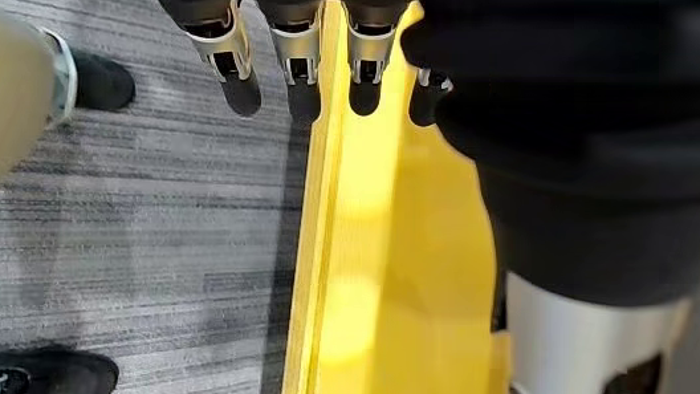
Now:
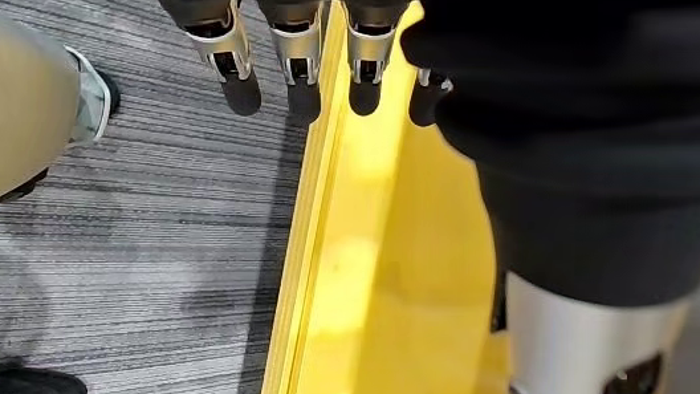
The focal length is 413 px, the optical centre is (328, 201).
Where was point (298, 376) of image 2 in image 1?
[320, 343]
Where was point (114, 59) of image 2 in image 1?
[127, 50]
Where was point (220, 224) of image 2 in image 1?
[235, 208]
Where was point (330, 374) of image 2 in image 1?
[351, 343]
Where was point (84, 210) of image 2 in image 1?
[107, 196]
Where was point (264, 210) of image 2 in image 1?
[276, 192]
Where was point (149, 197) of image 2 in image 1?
[167, 182]
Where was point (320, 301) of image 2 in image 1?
[337, 270]
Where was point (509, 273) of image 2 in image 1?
on the gripper
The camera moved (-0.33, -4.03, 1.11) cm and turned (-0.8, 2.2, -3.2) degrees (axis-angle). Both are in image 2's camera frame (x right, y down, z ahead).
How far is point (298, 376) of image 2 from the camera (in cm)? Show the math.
Same point in image 1: (320, 343)
Lens distortion: small
With the camera's turn undone = (320, 343) rotated by (0.8, -2.2, 3.2) degrees = (296, 336)
Shift in y = 336 - 376 = -40 px
Pixels from centre = 336 - 201 = 135 px
Depth = (focal length * move down - pixels from centre * move ahead) / shift = (413 * (-4.03) - 135 * 1.11) / (-40) = (-1664.39 - 149.85) / (-40) = -1814.24 / (-40) = 45.4 cm
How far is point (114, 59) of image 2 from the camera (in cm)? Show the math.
Same point in image 1: (127, 50)
Lens distortion: small
With the camera's turn undone = (127, 50) rotated by (0.8, -2.2, 3.2) degrees = (115, 29)
Shift in y = 29 - 59 = -30 px
Pixels from centre = 29 - 201 = -172 px
Depth = (focal length * move down - pixels from centre * move ahead) / shift = (413 * (-4.03) - (-172) * 1.11) / (-30) = (-1664.39 - (-190.92)) / (-30) = -1473.47 / (-30) = 49.1 cm
